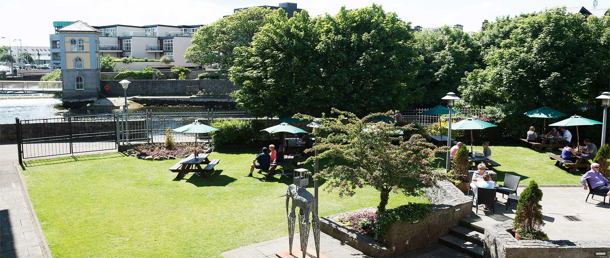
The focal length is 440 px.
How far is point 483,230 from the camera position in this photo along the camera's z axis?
9.91m

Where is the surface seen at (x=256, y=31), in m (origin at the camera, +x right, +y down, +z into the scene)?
(-6.09, -12.29, 55.69)

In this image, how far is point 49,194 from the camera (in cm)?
1303

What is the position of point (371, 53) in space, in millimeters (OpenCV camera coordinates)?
(3096, -3525, 20578)

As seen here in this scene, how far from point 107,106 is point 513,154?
4858cm

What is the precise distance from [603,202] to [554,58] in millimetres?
11329

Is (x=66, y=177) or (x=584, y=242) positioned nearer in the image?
(x=584, y=242)

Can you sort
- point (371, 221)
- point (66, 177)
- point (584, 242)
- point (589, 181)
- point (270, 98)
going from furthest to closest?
point (270, 98) → point (66, 177) → point (589, 181) → point (371, 221) → point (584, 242)

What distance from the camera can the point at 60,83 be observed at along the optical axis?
67.4 metres

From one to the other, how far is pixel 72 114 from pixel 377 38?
41205 millimetres

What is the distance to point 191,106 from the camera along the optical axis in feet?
191

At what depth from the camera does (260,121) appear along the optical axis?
71.1 ft

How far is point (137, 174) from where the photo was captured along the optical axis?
51.9 feet

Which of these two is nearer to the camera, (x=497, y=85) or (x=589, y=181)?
(x=589, y=181)

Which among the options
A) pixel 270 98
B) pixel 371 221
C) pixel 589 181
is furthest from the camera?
pixel 270 98

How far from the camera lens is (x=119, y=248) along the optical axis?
923cm

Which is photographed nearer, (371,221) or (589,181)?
(371,221)

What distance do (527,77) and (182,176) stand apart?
1687cm

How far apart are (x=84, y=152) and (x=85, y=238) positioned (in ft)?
35.7

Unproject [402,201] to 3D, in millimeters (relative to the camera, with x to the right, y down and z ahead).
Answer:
(2828, 2085, 12797)

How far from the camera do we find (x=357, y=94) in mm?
20969

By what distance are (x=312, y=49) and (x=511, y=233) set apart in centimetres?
1447

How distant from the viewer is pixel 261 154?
50.1ft
